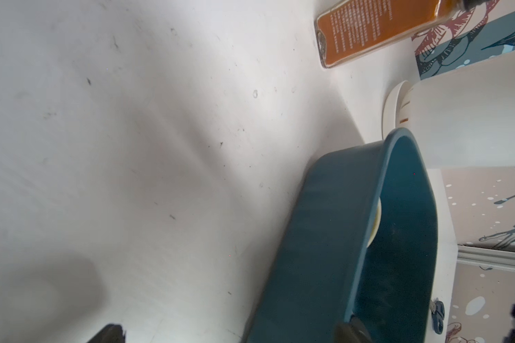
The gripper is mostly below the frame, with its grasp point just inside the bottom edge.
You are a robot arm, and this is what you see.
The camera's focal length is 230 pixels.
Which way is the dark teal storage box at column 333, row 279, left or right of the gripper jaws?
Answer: Right
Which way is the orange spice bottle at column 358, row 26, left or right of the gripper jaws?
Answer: Right
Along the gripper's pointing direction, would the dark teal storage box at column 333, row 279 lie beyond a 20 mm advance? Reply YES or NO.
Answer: YES
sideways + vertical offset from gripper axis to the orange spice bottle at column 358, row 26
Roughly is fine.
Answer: 10 cm to the right, then 12 cm up
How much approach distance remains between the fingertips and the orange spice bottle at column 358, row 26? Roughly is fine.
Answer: 16 cm
